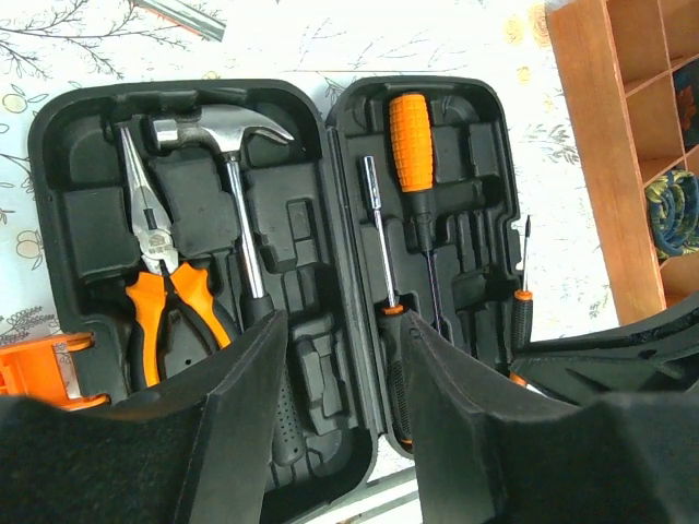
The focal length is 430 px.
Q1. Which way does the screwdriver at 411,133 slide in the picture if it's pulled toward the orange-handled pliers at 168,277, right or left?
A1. left

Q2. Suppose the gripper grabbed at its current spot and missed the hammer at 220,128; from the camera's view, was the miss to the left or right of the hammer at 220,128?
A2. right

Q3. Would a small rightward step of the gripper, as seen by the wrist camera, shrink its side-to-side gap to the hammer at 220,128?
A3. no

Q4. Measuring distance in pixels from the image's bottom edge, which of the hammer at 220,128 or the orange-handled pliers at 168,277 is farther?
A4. the hammer

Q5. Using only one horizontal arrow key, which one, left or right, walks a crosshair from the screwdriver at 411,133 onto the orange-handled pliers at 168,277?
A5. left

